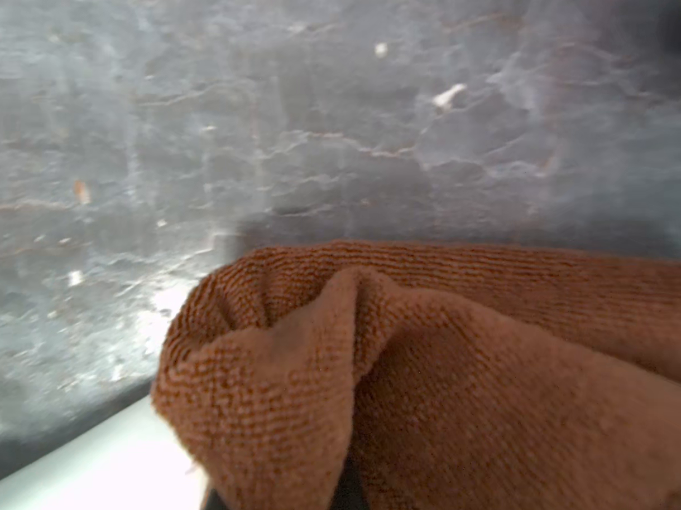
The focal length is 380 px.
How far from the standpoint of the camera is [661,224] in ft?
0.363

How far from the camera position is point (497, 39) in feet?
0.311

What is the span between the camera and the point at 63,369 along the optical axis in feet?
0.359

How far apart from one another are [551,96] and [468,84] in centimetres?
2.0

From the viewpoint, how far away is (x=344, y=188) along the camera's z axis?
101 mm

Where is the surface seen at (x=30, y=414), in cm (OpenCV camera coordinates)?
(-10.3, 5.0, 11.3)

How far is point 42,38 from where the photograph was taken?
0.276 ft

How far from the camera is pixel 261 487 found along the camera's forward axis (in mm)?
59

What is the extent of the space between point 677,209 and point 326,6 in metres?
0.101

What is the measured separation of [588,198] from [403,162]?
1.88 inches

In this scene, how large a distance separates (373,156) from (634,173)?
0.214 feet

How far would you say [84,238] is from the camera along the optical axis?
99 mm

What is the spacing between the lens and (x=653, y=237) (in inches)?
4.39

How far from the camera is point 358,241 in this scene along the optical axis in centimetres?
10.2

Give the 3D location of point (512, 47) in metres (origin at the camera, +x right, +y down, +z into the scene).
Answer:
(0.041, -0.047, 0.096)

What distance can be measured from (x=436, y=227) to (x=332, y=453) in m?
0.062

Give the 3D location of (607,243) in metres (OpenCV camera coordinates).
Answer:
(0.068, -0.003, 0.111)
